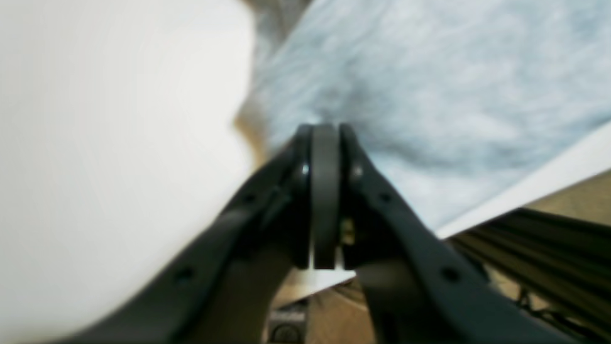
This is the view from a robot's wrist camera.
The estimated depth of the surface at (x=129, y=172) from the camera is 13.8 cm.
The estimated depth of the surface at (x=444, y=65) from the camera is 12.3 cm.
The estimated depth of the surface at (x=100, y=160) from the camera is 13.9 cm.
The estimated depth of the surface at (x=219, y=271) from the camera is 6.6 cm.
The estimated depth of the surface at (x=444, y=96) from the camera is 12.5 cm.
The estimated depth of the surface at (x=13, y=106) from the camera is 14.1 cm.
